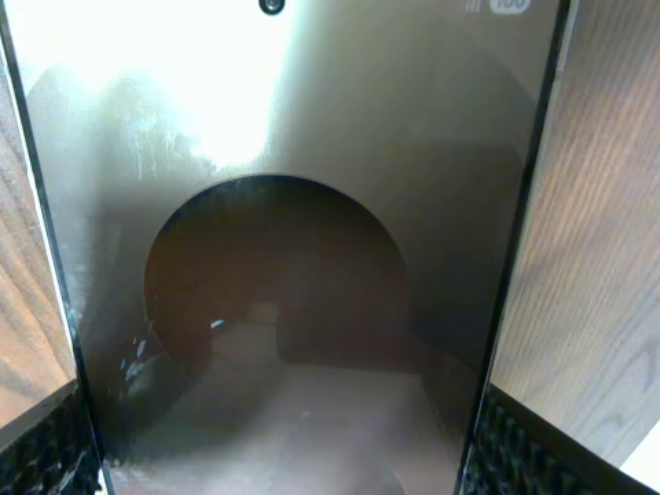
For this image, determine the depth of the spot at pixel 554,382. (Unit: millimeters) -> roughly 404mm
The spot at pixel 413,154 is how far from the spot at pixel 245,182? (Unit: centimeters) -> roughly 2.7cm
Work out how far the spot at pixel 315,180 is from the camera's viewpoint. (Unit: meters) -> roughly 0.074m
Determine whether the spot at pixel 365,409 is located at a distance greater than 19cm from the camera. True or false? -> false
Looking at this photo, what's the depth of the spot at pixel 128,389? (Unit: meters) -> roughly 0.085m
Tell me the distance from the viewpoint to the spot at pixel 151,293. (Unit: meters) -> roughly 0.079m
